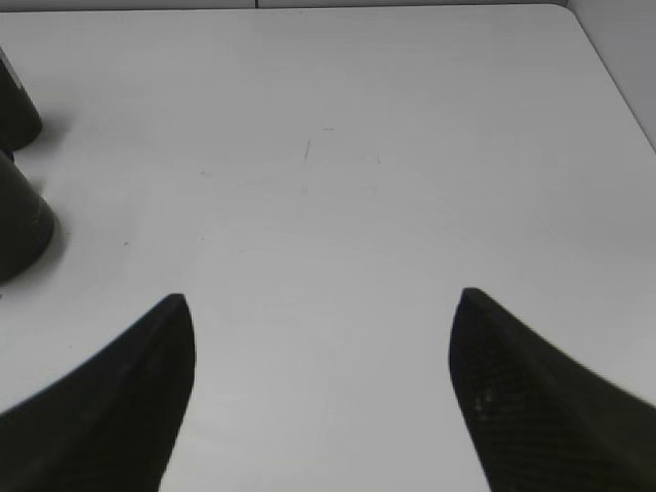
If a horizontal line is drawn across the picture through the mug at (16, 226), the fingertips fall below it.
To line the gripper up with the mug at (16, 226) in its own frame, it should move 21.5 cm left and 7.5 cm down.
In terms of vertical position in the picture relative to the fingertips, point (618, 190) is further up.
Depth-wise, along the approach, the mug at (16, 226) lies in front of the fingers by 23.5 cm.
